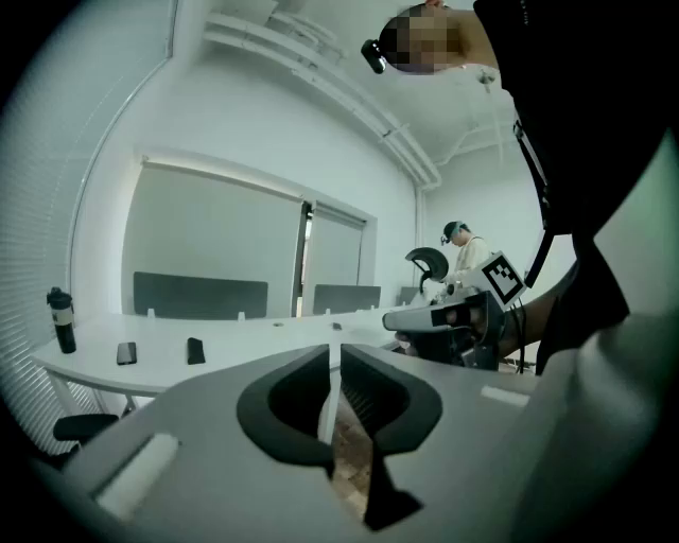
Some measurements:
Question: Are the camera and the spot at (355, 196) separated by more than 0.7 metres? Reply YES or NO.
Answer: YES

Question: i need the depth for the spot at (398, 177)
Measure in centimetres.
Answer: 230.4 centimetres

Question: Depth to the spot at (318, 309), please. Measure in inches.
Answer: 48.1 inches

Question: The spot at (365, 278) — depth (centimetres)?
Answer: 182.7 centimetres

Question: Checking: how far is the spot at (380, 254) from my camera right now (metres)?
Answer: 1.866 metres

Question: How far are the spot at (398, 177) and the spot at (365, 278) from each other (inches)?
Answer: 70.6 inches

